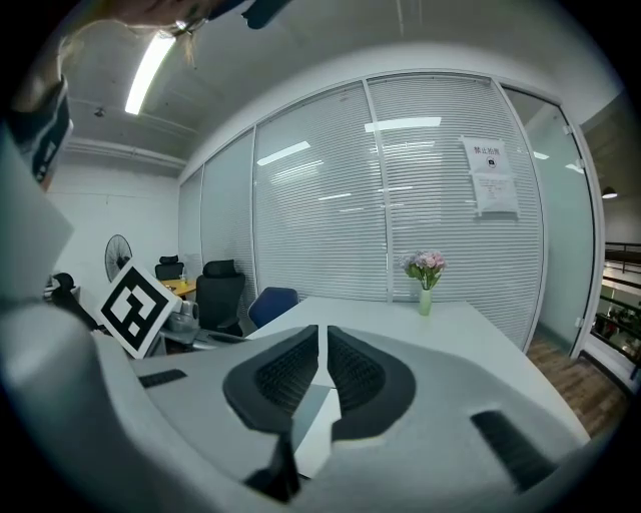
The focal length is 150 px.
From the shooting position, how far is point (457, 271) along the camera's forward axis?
694 millimetres

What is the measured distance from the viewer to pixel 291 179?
108.3cm

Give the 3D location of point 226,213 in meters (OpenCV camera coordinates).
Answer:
(-1.027, -0.412, 1.425)

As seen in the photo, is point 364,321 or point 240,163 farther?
point 240,163

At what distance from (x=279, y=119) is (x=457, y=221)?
1631 mm

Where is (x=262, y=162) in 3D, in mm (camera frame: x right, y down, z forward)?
(-547, -813, 1198)

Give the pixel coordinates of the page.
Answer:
[312, 430]

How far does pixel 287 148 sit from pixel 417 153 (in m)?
0.96

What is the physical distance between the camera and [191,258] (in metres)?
1.87

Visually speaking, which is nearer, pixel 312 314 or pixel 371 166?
pixel 312 314

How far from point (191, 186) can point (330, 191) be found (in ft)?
7.76

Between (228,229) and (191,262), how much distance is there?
1.19 meters

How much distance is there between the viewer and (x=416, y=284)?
2.617 ft

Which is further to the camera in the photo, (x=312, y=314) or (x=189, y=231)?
(x=189, y=231)

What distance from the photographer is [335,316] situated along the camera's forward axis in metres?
0.74

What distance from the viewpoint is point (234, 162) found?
135.5 cm

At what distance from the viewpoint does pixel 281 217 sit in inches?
44.79

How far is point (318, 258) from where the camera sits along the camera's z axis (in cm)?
103.2
